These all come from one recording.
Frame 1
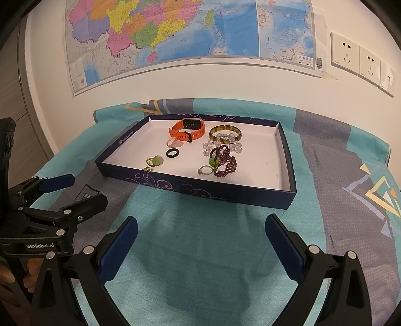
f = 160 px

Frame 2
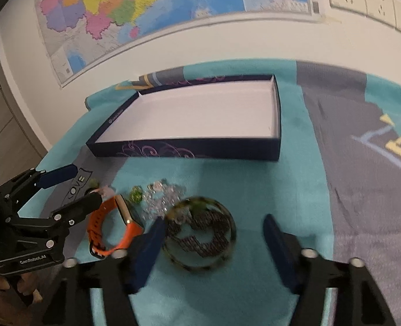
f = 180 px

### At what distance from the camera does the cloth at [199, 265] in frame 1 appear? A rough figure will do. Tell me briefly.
5 inches.

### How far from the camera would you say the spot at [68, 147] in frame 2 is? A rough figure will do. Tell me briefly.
14 inches from the camera.

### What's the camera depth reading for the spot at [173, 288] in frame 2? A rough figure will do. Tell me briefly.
Roughly 4 inches from the viewpoint.

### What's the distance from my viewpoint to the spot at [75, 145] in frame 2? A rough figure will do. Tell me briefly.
Close to 14 inches.

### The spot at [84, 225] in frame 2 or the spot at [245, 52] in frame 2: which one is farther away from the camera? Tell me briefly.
The spot at [245, 52] in frame 2 sits farther back.

